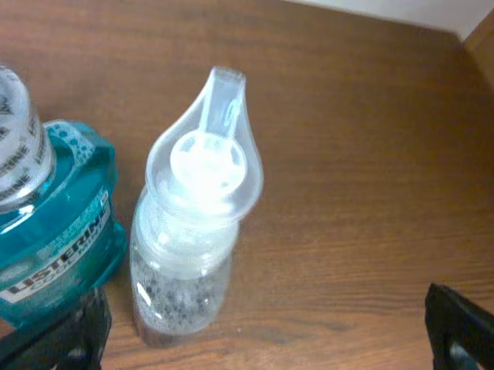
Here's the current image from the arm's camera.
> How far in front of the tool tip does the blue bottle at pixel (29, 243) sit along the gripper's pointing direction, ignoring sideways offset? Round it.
2 cm
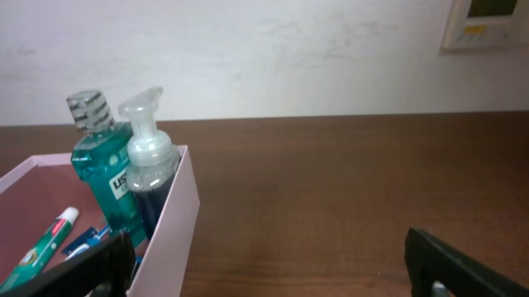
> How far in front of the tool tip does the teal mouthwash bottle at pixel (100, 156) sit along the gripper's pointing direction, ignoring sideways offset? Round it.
15 cm
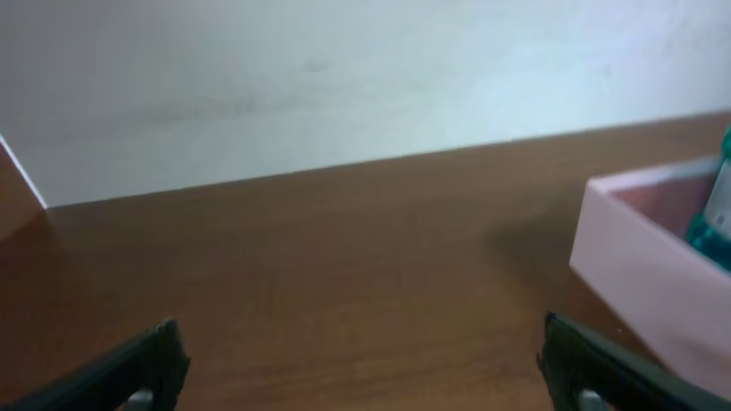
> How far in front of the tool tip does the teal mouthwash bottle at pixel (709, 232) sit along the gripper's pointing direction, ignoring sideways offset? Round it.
21 cm
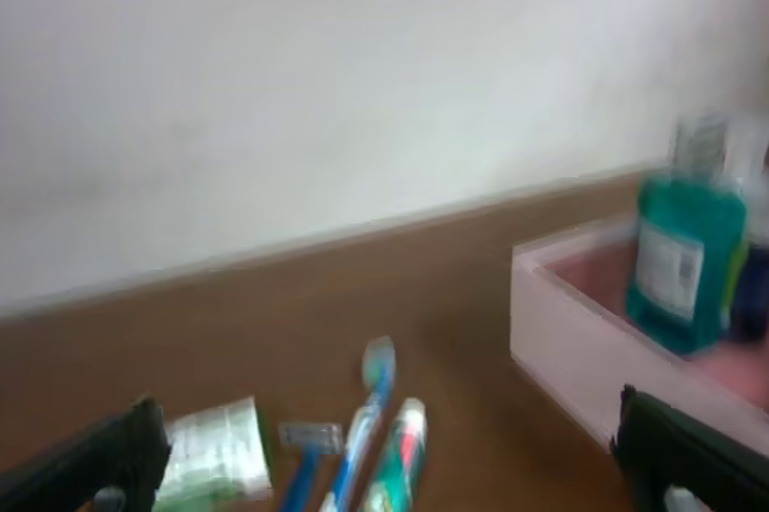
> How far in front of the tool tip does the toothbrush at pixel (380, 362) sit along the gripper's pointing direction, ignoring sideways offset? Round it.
23 cm
